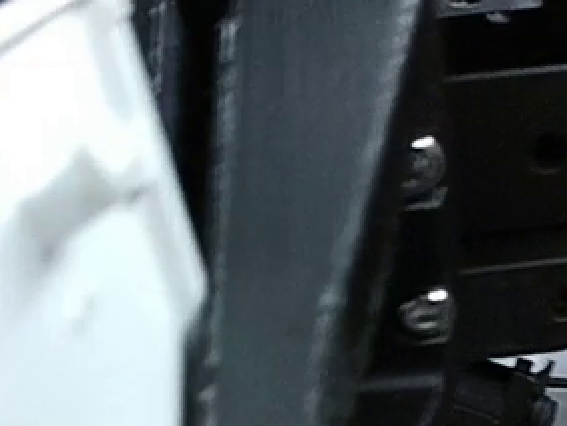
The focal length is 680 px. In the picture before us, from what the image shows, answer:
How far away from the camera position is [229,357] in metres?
0.046

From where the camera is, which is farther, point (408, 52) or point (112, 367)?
point (408, 52)

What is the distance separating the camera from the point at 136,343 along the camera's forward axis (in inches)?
1.56

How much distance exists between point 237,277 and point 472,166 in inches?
2.16

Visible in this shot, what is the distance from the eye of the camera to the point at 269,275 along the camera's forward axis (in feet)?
0.162

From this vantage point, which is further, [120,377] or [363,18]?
[363,18]

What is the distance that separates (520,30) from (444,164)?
0.028 m

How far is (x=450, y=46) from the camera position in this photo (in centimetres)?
9.3

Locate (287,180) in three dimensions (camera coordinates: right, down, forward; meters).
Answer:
(0.000, -0.003, 0.054)

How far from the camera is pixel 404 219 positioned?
8.0 centimetres

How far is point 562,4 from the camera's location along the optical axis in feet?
0.285

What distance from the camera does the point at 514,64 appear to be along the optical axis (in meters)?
0.091

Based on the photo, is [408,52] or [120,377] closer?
[120,377]

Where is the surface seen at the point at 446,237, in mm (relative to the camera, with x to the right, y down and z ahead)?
(20, 3, 83)

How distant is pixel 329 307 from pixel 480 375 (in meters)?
0.429

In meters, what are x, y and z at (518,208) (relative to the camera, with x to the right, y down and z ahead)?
(0.034, -0.001, 0.096)

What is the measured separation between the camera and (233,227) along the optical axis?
0.052 meters

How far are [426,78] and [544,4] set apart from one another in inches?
1.36

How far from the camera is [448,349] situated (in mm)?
87
